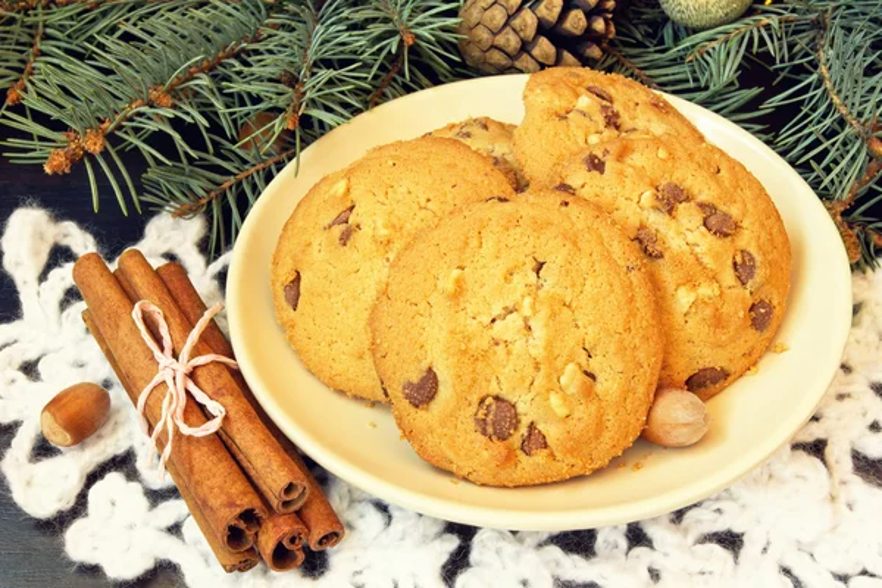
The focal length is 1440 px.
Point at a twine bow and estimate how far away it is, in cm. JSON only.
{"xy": [177, 378], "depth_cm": 38.7}
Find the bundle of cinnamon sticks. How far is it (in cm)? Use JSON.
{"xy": [224, 462], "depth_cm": 37.3}
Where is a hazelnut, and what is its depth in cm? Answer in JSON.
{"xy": [75, 413], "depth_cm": 39.2}
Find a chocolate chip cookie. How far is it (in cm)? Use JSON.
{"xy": [518, 341], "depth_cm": 35.6}
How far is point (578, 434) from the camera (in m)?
0.354
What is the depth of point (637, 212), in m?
0.375
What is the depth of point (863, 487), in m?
0.382
